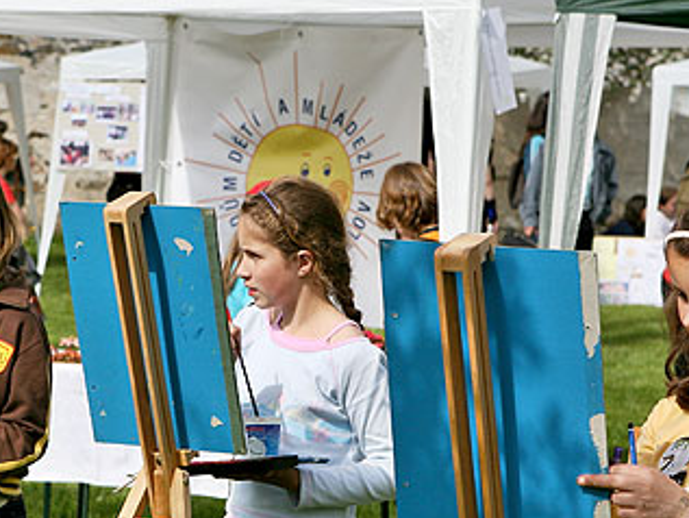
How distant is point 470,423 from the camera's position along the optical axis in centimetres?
249

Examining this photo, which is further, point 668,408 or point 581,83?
point 581,83

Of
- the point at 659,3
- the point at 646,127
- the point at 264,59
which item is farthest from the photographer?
the point at 646,127

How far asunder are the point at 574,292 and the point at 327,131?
6.12 m

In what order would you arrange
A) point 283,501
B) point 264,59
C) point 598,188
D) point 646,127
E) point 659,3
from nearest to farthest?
point 283,501, point 659,3, point 264,59, point 598,188, point 646,127

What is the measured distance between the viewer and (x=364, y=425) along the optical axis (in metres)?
3.33

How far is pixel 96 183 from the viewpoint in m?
25.7

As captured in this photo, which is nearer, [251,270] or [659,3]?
[251,270]

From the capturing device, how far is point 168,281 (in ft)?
10.5

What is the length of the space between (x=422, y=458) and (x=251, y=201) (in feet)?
3.03

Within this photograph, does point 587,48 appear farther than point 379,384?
Yes

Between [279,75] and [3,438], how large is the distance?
195 inches

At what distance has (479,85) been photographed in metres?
6.04

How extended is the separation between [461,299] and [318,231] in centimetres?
101

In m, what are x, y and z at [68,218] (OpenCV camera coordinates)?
(-0.51, -0.07, 3.37)

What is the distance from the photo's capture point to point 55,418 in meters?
7.15

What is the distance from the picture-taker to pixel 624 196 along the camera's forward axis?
25.2 m

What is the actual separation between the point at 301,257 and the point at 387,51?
5.08 metres

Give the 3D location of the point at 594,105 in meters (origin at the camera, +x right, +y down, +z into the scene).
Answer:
(0.78, -0.48, 5.88)

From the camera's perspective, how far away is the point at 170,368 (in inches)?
128

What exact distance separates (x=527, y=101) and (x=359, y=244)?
13446 mm

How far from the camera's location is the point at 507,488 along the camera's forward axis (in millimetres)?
2499

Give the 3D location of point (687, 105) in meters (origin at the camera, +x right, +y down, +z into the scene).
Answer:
(3.80, -1.69, 20.93)
